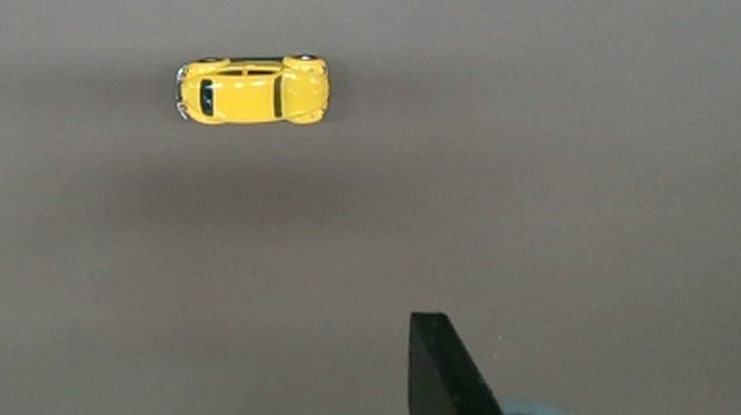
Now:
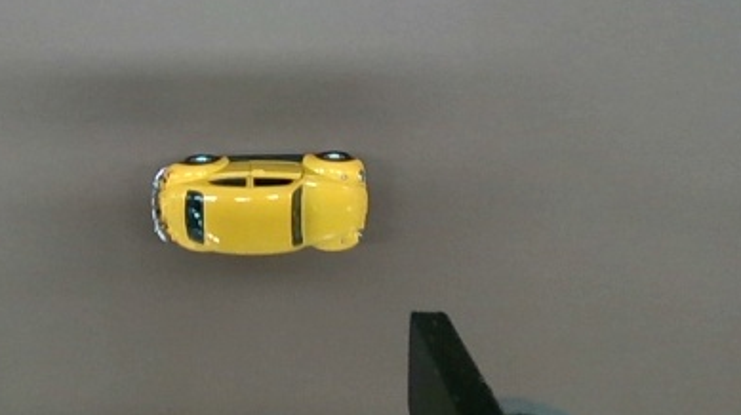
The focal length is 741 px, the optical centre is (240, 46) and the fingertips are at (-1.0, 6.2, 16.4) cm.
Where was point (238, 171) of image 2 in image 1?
[236, 66]
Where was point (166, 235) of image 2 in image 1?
[186, 115]
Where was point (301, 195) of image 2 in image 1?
[281, 82]
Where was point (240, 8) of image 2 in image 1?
out of view
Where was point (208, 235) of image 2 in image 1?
[216, 111]
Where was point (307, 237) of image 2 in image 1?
[285, 112]
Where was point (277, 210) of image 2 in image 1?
[264, 92]
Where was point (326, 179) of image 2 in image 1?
[299, 72]
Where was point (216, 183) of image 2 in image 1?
[221, 74]
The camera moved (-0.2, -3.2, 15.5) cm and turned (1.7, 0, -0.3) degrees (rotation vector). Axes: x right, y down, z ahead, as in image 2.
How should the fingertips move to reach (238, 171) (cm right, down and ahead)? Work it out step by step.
Same point in image 1: (236, 66)
Lens distortion: small
With the camera's turn undone = (236, 66) rotated by (-1.7, 0, 0.3) degrees = (236, 88)
Parallax in y = 88 − 171 = -83 px
Pixels from centre = 88 − 46 = 42 px
Depth = (focal length × move down − pixels from centre × move ahead) / parallax = (741 × (-3.2) − 42 × 15.5) / (-83) = (-2371.2 − 651) / (-83) = -3022.2 / (-83) = 36.4 cm
Right of the camera = (x − centre x) × depth / focal length = (238 − 240) × 36.4 / 741 = -0.1 cm
Down from the camera = (y − centre y) × depth / focal length = (171 − 46) × 36.4 / 741 = 6.1 cm
From the fingertips = (right, down, depth) − fingertips = (-0.1, 6.1, 36.4) − (-1.0, 6.2, 16.4) = (0.9, -0.1, 20.0) cm
Would the fingertips close on that exact spot? no
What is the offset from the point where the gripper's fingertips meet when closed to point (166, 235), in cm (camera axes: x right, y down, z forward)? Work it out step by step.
Same point in image 1: (186, 115)
Lens distortion: small
With the camera's turn undone = (186, 115) rotated by (-1.7, 0, 0.3) degrees = (185, 137)
Parallax in y = 137 − 235 = -98 px
Pixels from centre = 137 − 46 = 91 px
Depth = (focal length × move down − pixels from centre × move ahead) / parallax = (741 × (-3.2) − 91 × 15.5) / (-98) = (-2371.2 − 1410.5) / (-98) = -3781.7 / (-98) = 38.6 cm
Right of the camera = (x − centre x) × depth / focal length = (166 − 240) × 38.6 / 741 = -3.9 cm
Down from the camera = (y − centre y) × depth / focal length = (235 − 46) × 38.6 / 741 = 9.8 cm
From the fingertips = (right, down, depth) − fingertips = (-3.9, 9.8, 38.6) − (-1.0, 6.2, 16.4) = (-2.9, 3.6, 22.2) cm
Would the fingertips close on that exact spot? no
